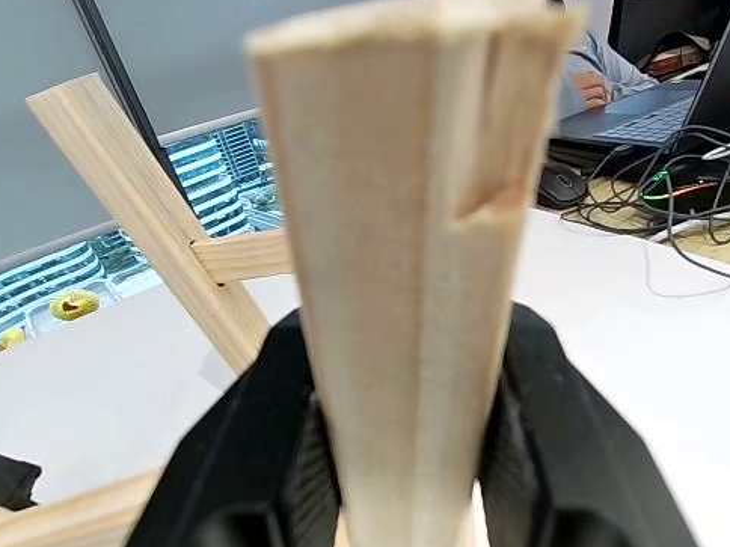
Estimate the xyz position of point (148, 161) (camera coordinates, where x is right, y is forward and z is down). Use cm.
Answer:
(-8.5, 19.1, -4.4)

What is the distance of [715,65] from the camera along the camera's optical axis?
424 mm

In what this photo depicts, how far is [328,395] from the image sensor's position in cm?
6.5

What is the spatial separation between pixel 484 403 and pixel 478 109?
4.0 centimetres

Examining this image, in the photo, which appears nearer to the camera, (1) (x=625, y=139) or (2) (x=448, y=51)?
(2) (x=448, y=51)

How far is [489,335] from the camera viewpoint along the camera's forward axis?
59 millimetres

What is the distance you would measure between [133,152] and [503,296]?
17.4 centimetres

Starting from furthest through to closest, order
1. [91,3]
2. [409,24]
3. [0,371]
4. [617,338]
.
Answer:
[91,3], [0,371], [617,338], [409,24]

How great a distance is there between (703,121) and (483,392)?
577 millimetres

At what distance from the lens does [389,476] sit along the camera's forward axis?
70mm

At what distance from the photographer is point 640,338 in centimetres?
31.6

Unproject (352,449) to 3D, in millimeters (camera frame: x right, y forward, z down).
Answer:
(-2, 69, 26)

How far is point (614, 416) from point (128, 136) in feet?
0.630

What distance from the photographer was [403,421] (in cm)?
6.3

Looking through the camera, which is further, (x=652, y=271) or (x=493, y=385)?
(x=652, y=271)

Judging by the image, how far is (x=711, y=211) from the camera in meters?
0.399

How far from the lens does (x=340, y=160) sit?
5.1 cm
